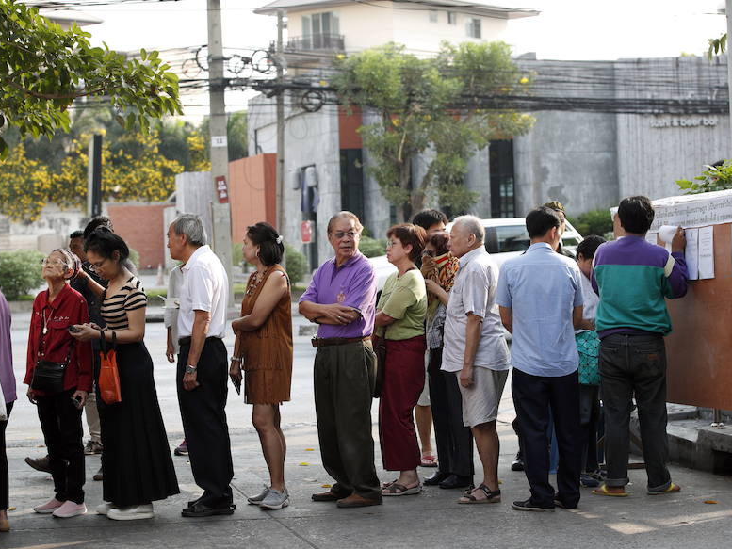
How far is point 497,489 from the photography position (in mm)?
6911

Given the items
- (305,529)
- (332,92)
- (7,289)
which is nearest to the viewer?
(305,529)

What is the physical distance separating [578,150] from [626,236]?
106 feet

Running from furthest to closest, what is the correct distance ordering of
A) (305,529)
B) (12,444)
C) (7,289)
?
(7,289), (12,444), (305,529)

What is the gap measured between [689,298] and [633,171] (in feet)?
106

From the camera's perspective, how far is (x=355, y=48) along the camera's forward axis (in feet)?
225

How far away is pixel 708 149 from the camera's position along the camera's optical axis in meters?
38.4

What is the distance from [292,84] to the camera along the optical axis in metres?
30.6

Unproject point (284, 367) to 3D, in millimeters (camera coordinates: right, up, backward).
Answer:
(-516, -595, -6788)

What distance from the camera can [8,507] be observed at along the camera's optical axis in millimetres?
6423

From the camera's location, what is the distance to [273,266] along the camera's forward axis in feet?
22.6

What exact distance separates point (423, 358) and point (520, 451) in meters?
1.13

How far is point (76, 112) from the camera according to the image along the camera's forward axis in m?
53.5

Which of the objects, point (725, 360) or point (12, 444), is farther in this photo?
point (12, 444)

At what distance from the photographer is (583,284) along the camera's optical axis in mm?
7697

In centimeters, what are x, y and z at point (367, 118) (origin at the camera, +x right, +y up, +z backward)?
(7, 554, -3775)

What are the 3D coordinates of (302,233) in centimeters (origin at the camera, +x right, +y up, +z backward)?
(-194, 128, -3278)

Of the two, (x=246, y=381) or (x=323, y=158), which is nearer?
(x=246, y=381)

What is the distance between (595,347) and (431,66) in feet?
93.2

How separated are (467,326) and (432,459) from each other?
1.87 m

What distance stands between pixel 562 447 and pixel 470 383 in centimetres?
69

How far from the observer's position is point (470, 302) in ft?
22.2

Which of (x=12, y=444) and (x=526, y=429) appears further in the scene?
(x=12, y=444)
